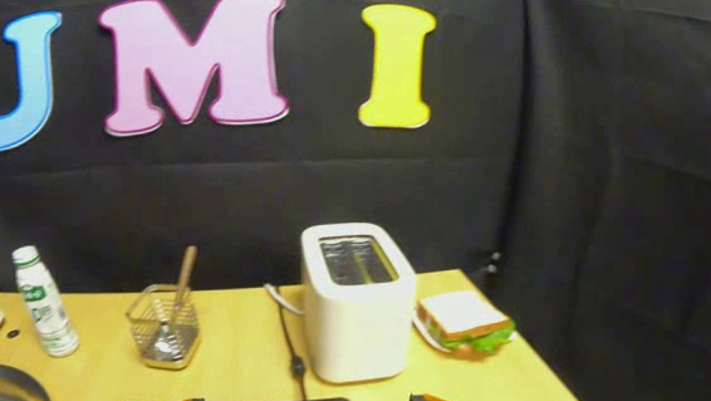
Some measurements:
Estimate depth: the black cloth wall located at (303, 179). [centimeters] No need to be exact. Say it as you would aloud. eighty-four centimetres
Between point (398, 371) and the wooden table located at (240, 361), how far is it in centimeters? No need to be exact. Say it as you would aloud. twenty-three centimetres
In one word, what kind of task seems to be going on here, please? Cooking
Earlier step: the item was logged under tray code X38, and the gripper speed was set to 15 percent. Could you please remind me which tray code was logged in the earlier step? The tray code logged was X38.
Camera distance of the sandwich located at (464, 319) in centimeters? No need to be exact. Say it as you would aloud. fifty-five centimetres
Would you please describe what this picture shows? A light wooden table in front of a black cloth backdrop with large colourful letters holds a white bottle, a small mesh basket with a utensil in it, a white appliance that looks like a toaster, and a sandwich with lettuce.
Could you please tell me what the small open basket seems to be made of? The small basket seems to be made of metal wire or mesh.
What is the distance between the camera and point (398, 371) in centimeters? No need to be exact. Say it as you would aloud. forty-nine centimetres
